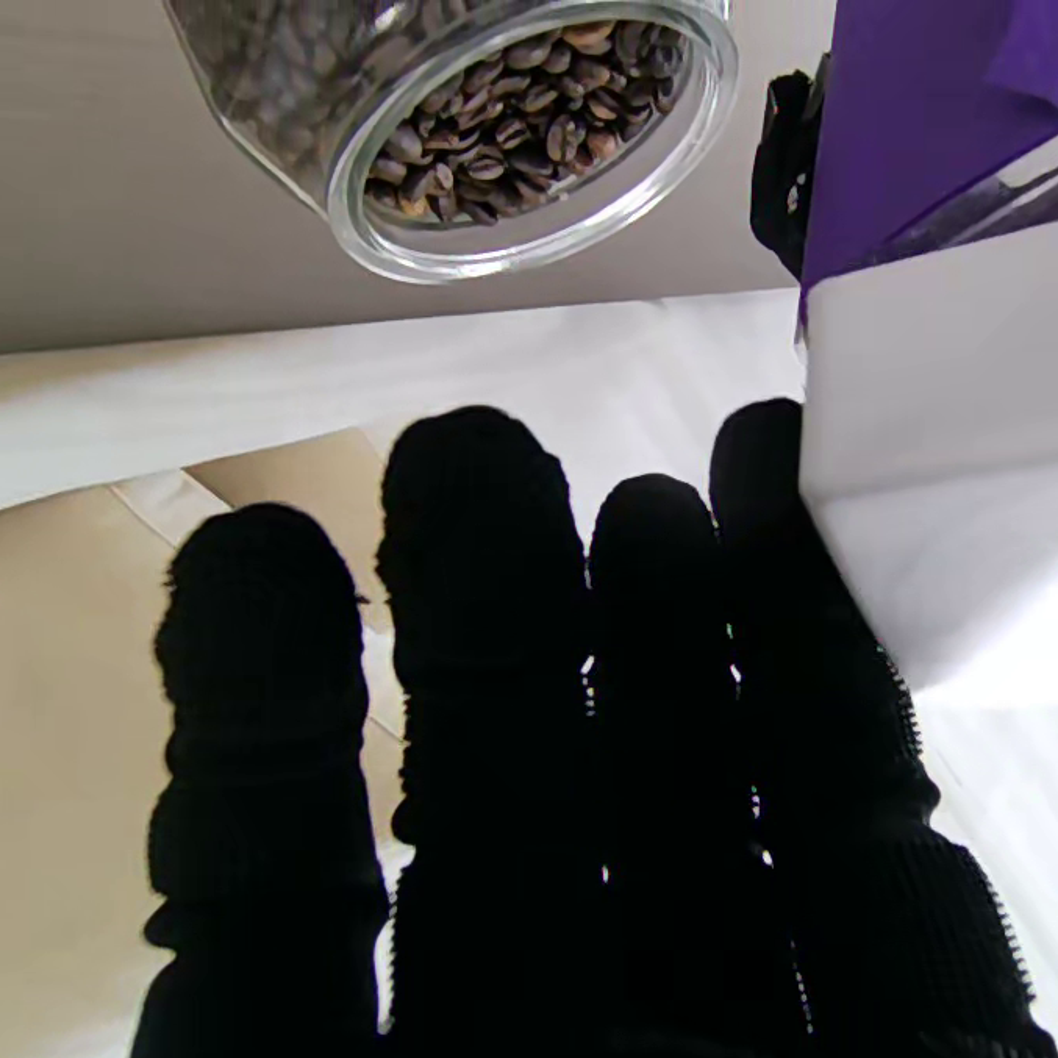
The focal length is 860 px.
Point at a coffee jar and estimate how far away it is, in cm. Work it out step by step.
Pixel: (480, 127)
Edges: (235, 141), (711, 141)
Apparent size = 711 - 235 = 476 px
True size ~ 10.7 cm
Distance = focal length * true size / apparent size = 860 * 10.7 / 476 = 19.3 cm
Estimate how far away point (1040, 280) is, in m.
0.088
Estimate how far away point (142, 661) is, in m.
0.360
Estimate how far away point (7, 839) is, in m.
0.307
